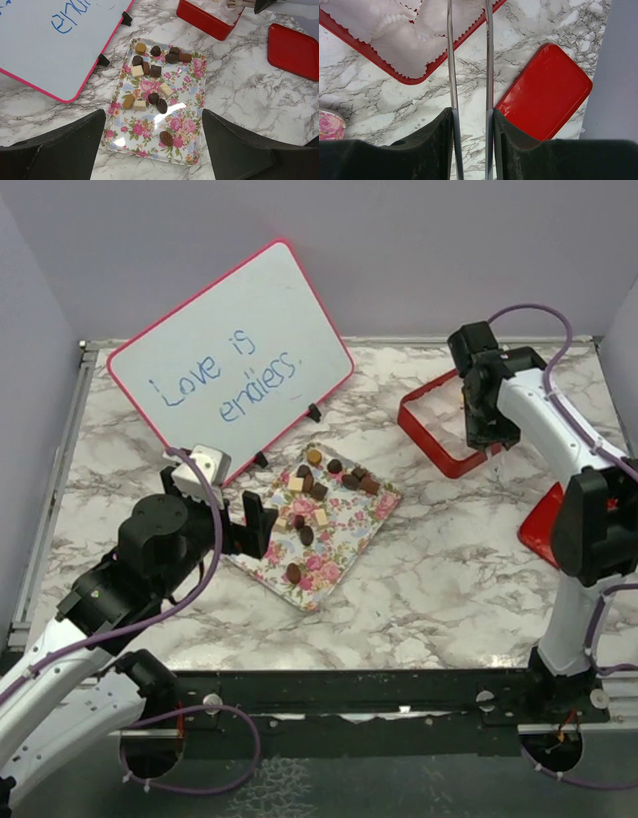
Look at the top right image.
- What is the distance between the camera and the lid seen at (544, 90)?
- 32.6 centimetres
- For point (476, 169) and point (586, 119), which is farther from the camera?
- point (586, 119)
- depth of point (468, 53)
- 24.9 centimetres
- Estimate how far the lid seen at (544, 90) lies from point (531, 143) in the physical scene.
- 27.8 centimetres
- Given point (531, 143) and point (386, 135), return the one farther from the camera.
- point (386, 135)
